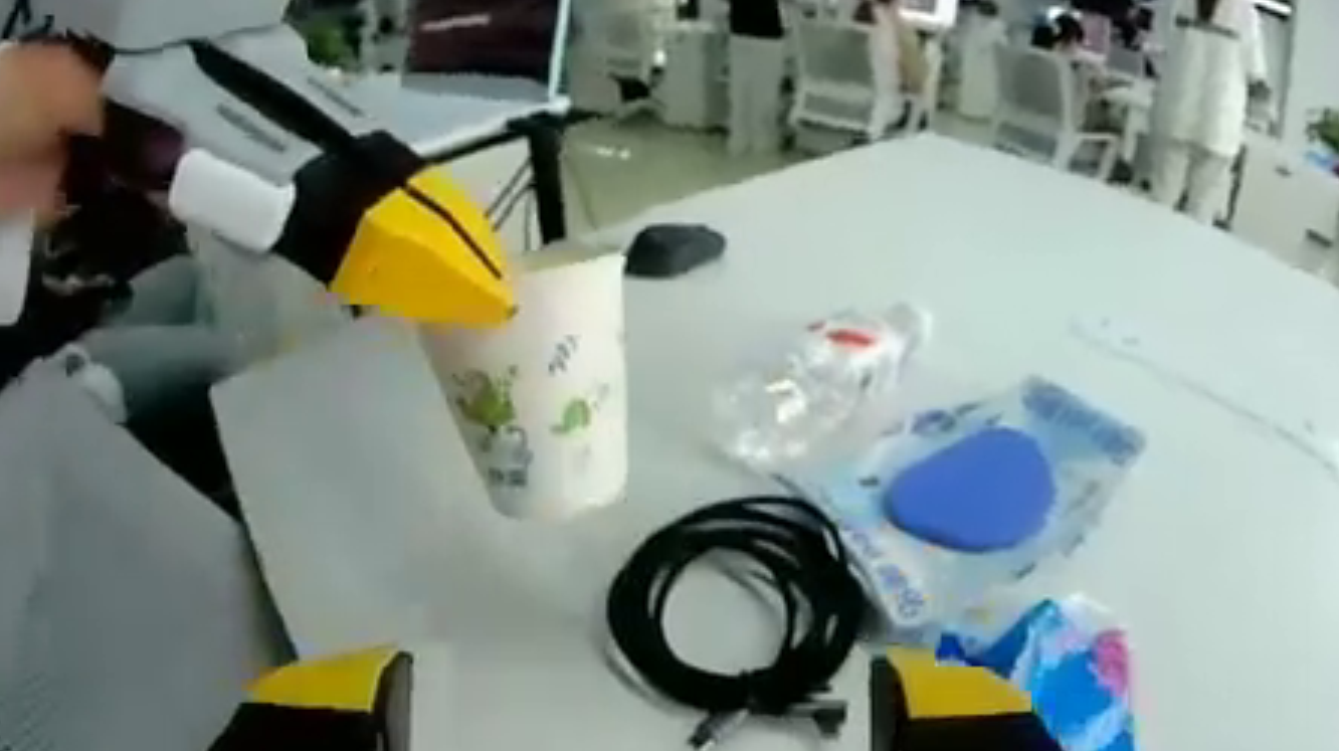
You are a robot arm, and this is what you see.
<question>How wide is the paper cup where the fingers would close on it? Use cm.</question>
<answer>5.7 cm</answer>
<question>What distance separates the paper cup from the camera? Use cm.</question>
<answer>18.6 cm</answer>
